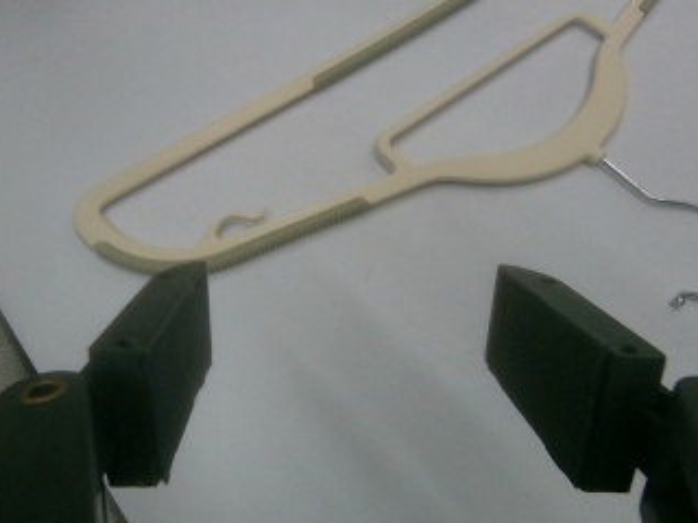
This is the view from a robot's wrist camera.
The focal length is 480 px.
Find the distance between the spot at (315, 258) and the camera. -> Estimated at 202 mm.
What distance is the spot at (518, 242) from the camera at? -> About 210 mm from the camera.
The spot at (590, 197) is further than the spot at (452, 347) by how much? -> My estimate is 35 mm.
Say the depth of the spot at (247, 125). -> About 233 mm from the camera.
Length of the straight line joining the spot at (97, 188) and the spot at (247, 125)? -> It's about 78 mm.
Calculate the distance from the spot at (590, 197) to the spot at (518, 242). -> Estimated: 43 mm.
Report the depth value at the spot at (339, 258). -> About 202 mm from the camera.
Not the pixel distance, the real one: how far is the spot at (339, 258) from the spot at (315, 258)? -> Close to 10 mm.
